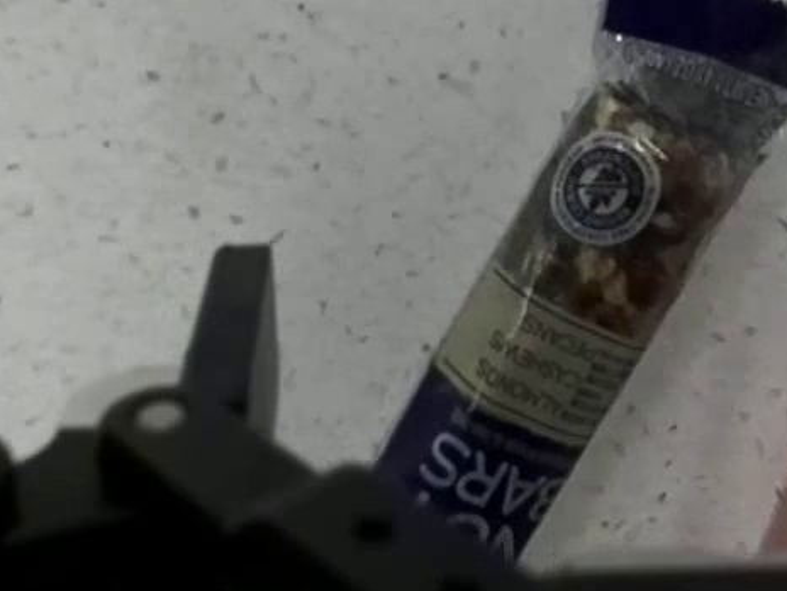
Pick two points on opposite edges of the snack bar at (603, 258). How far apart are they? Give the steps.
Real span ≈ 3.4 cm
Endpoints: (514, 216), (680, 295)
Span in pixels = √((680 − 514)² + (295 − 216)²) = 184 px
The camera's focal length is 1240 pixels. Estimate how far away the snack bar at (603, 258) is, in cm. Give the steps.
Distance = focal length × real span / span in pixels = 1240 × 3.4 / 184 = 22.9 cm
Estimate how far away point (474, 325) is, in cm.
23.3
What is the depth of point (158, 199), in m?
0.22
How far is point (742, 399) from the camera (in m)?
0.26
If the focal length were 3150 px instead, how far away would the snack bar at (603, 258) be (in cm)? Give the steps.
Distance = focal length × real span / span in pixels = 3150 × 3.4 / 184 = 58.2 cm
